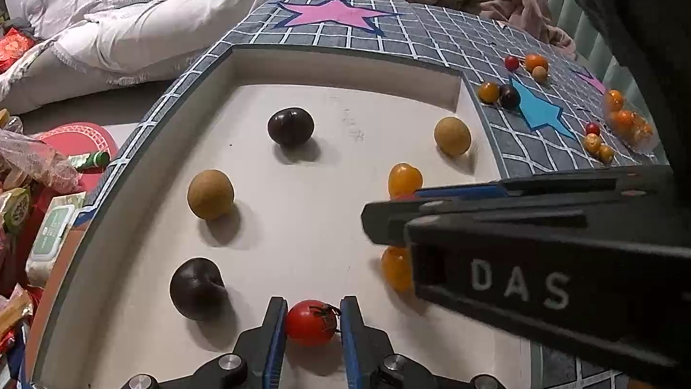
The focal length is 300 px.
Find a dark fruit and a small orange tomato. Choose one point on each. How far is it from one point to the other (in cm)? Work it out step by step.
Dark fruit: at (291, 126), depth ≈ 17.3 cm
Small orange tomato: at (406, 179), depth ≈ 15.4 cm
Offset in the image plane ≈ 7.3 cm
Depth offset = 17.3 - 15.4 = 1.9 cm
Distance = sqrt(offset in the image plane^2 + depth offset^2) = sqrt(7.3^2 + 1.9^2) = 7.5 cm
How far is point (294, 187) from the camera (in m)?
0.170
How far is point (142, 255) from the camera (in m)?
0.146
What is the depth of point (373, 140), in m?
0.195
